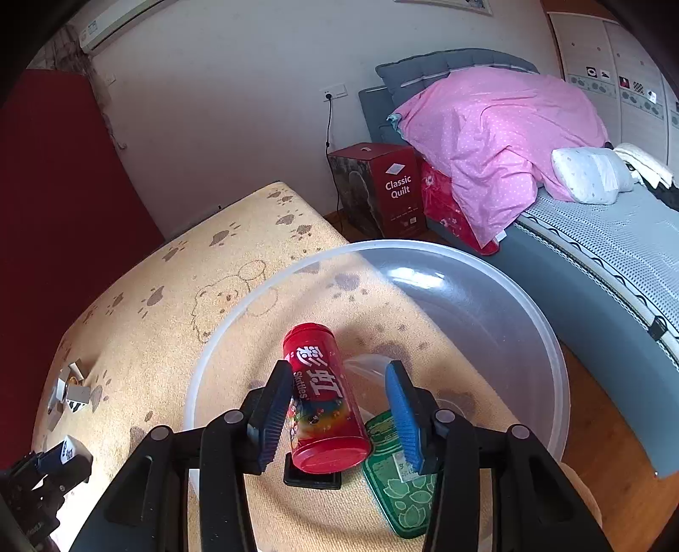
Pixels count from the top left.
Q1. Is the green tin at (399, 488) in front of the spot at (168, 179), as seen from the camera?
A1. yes

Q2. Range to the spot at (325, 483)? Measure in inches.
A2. Looks like 4.4 in.

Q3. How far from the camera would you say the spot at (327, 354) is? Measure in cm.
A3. The depth is 14.1 cm.

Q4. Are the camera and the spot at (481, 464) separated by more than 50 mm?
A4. yes

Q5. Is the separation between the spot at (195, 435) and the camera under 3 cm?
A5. no

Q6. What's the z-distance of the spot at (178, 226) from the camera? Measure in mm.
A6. It's 1450 mm away.

